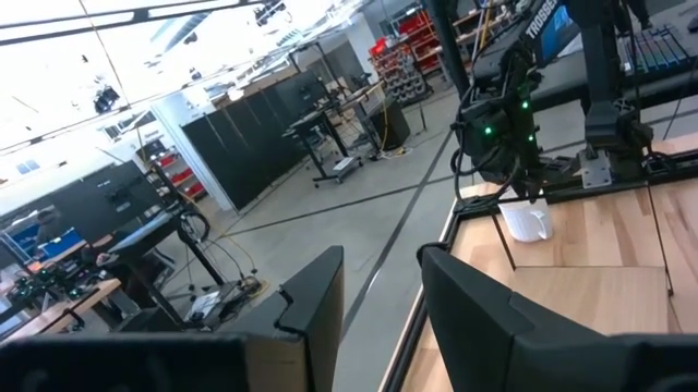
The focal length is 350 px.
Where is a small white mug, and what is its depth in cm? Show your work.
Position in the image: (527, 217)
Edges: (506, 224), (550, 217)
Span in the image = sqrt((550 - 506)^2 + (224 - 217)^2) = 45 px
Real span ≈ 8.2 cm
Depth = focal length * real span / span in the image = 350 * 8.2 / 45 = 63.8 cm
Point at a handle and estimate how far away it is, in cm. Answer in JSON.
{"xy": [543, 233], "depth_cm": 68.4}
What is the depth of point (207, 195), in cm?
553.6
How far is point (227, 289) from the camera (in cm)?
312.4
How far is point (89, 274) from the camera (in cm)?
266.6
